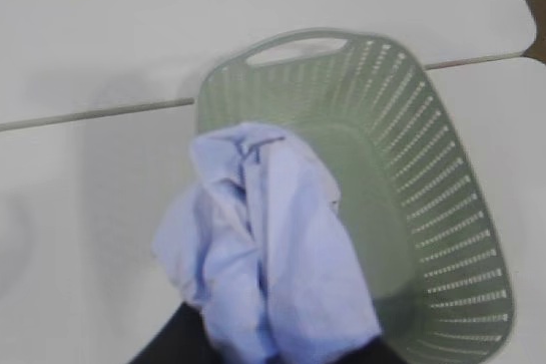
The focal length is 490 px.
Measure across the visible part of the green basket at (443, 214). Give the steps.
Real span ~ 20.9 cm
Edge pixels: (259, 44), (513, 322)
Apparent span = sqrt((513 - 259)**2 + (322 - 44)**2) = 377 px
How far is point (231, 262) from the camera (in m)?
0.10
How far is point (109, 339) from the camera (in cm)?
32.9
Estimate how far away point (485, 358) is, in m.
0.25
